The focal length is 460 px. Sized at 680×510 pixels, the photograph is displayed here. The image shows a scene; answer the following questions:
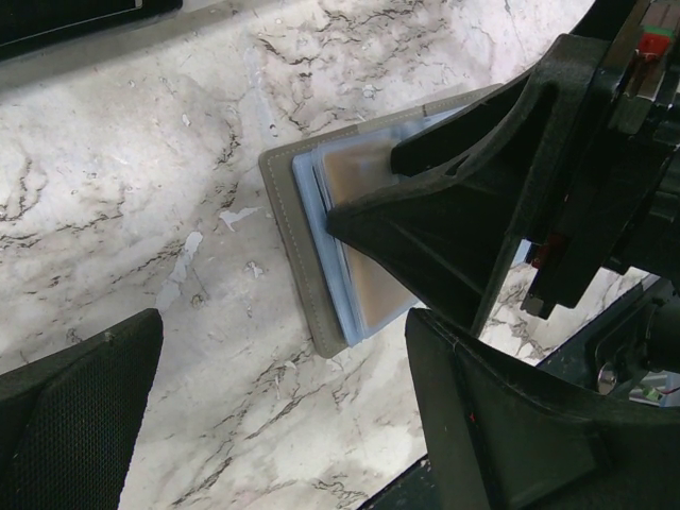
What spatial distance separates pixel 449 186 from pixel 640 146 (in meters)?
0.049

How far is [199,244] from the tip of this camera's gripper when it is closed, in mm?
64

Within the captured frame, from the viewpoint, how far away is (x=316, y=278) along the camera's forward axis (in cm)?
22.3

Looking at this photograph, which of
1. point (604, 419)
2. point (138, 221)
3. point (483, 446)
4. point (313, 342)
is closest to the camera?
point (604, 419)

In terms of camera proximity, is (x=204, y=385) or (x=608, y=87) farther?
(x=204, y=385)

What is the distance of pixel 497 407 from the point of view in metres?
0.084

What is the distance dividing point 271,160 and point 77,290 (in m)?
0.096

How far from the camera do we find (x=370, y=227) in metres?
0.192

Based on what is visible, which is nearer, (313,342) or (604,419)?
(604,419)

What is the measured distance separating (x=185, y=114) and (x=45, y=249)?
2.94 inches

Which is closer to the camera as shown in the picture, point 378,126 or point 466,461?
point 466,461

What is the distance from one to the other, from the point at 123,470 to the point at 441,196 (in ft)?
0.413

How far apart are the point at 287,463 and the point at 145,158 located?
15.8 centimetres

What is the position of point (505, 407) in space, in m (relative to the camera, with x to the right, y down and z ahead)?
(0.029, 0.026, 0.081)

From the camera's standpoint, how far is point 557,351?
0.369 metres

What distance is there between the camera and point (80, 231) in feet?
0.534

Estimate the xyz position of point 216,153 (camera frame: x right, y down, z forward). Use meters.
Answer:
(-0.053, -0.043, 0.192)

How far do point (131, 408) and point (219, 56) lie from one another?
14.4cm

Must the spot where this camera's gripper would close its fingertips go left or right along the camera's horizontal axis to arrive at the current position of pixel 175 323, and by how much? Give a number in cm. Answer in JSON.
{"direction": "left", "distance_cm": 5.0}

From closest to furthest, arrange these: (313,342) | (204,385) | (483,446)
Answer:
(483,446)
(204,385)
(313,342)

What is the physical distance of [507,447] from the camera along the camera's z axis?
8.0 cm

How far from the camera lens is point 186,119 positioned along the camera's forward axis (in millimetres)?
184

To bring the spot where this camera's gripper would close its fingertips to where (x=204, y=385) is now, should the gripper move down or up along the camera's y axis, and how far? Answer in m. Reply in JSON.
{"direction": "down", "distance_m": 0.036}

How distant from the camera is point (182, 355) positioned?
0.621ft

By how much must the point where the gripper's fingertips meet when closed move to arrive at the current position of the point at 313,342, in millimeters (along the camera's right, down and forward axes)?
(5, 23, 81)

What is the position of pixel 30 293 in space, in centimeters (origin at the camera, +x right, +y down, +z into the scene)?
(-11.0, 1.4, 15.4)

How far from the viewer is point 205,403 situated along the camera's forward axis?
19.7 centimetres
